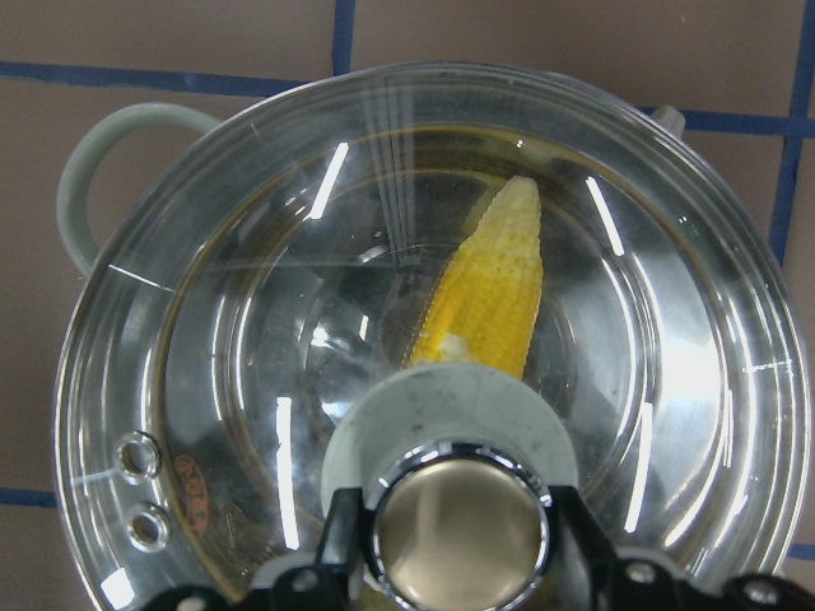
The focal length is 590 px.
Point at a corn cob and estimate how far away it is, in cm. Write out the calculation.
Location: (481, 312)
Endpoints: (447, 265), (541, 288)
Size in the image = sqrt((541 - 447)^2 + (288 - 265)^2) = 97 px
Physical size: about 4.0 cm
Distance = focal length * physical size / size in the image = 590 * 4.0 / 97 = 24.3 cm
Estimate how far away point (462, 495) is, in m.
0.139
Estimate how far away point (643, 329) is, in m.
0.232
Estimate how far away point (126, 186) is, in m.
0.318
